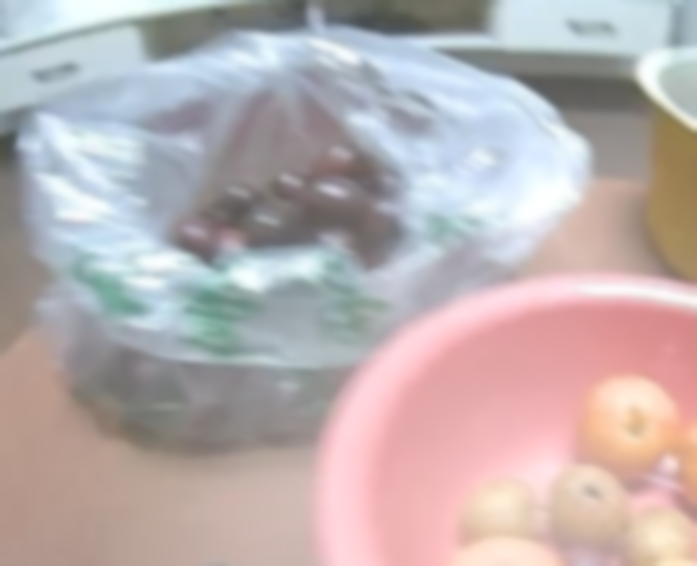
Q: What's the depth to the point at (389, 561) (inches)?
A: 6.2 inches
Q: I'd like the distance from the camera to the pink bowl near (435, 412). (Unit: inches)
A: 8.1 inches
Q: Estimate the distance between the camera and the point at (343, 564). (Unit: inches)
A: 5.7 inches
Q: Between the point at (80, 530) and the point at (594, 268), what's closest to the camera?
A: the point at (80, 530)
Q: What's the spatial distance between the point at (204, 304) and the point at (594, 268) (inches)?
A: 9.1 inches
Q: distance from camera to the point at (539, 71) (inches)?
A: 82.3 inches
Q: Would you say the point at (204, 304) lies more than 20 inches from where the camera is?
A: no
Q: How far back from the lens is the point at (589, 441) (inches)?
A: 8.6 inches
